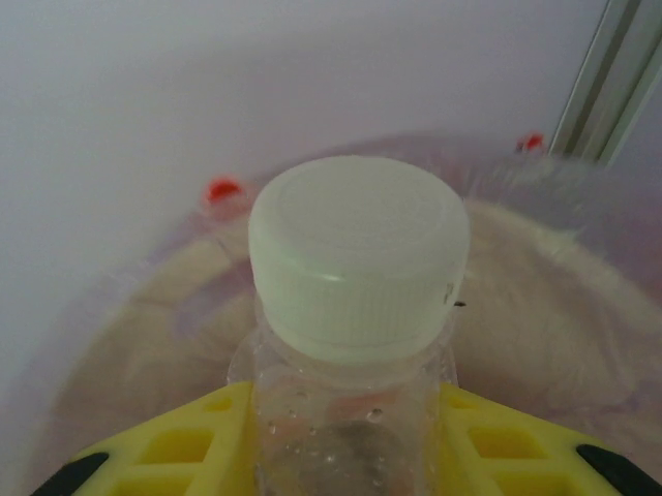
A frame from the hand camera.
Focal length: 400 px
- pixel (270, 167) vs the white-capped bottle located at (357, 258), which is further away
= pixel (270, 167)
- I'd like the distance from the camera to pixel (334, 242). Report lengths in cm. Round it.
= 7
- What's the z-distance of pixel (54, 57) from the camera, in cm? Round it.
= 20
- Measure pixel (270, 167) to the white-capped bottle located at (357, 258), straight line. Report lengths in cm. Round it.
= 23
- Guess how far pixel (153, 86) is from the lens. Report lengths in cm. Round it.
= 22
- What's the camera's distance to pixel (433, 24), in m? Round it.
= 0.23
